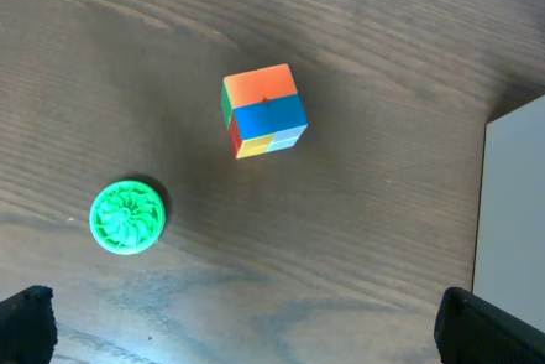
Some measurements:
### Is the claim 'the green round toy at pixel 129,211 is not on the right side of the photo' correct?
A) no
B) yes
B) yes

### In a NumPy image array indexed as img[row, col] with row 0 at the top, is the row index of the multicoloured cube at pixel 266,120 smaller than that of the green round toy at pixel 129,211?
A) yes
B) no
A) yes

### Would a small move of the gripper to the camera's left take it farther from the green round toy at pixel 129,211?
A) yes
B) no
B) no

